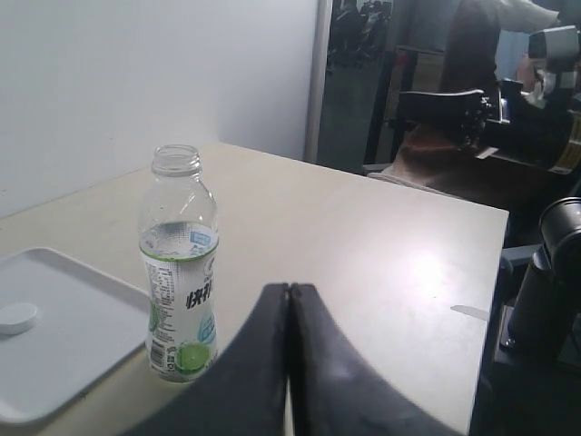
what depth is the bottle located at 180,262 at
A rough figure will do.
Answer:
The depth is 38 cm.
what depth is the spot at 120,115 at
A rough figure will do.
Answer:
The depth is 84 cm.
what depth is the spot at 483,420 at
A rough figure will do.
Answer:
The depth is 46 cm.
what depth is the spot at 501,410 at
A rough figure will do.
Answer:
The depth is 46 cm.
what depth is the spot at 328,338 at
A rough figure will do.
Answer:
The depth is 9 cm.
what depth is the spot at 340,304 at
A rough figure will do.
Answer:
The depth is 57 cm.
